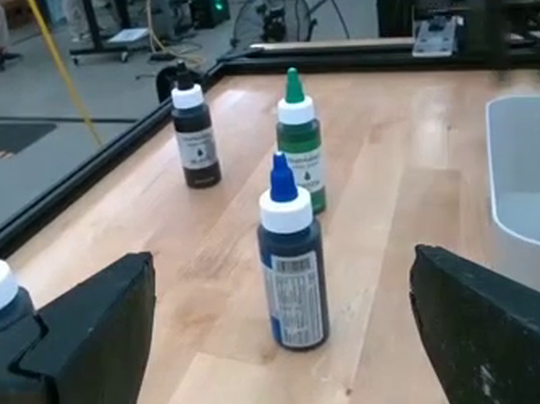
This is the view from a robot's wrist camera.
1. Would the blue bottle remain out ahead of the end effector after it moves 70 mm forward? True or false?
True
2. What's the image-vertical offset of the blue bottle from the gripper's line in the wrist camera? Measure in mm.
85 mm down in the tool frame.
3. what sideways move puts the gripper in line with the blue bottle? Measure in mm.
My estimate is 19 mm to the right.
